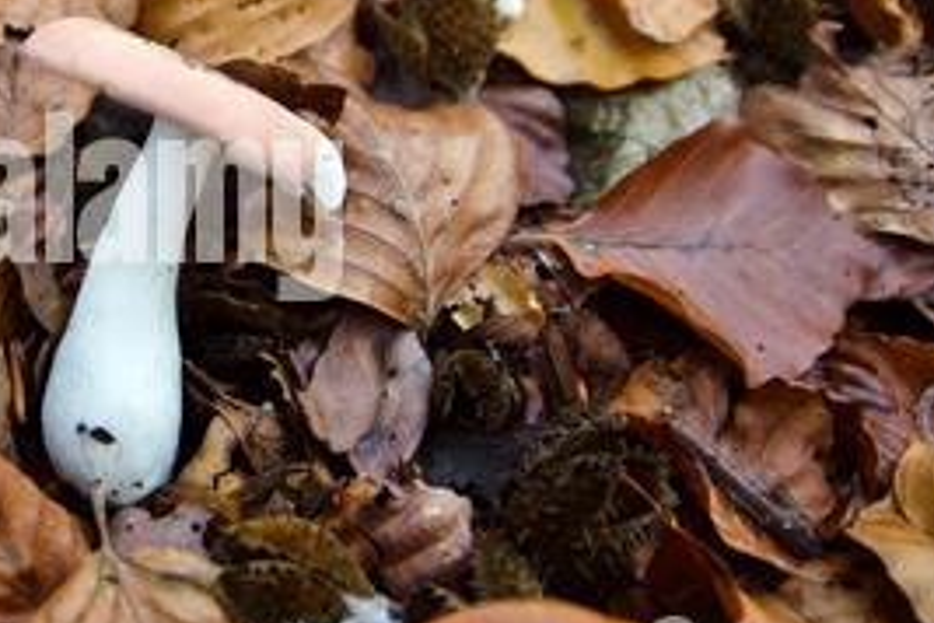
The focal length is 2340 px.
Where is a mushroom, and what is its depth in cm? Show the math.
Location: (148, 250)
Opposite edges: (99, 495), (190, 64)
Span in pixels = √((190 − 99)² + (495 − 64)²) = 441 px
Actual span ≈ 9.0 cm
Depth = focal length × actual span ÷ span in pixels = 2340 × 9.0 ÷ 441 = 47.8 cm
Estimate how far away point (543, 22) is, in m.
0.566
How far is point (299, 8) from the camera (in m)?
0.548
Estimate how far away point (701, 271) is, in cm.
51.6
